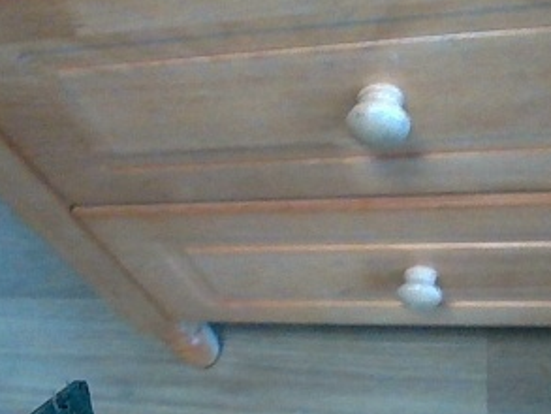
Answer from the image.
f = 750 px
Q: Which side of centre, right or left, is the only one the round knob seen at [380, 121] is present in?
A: right
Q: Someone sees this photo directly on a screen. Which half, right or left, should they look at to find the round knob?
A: right
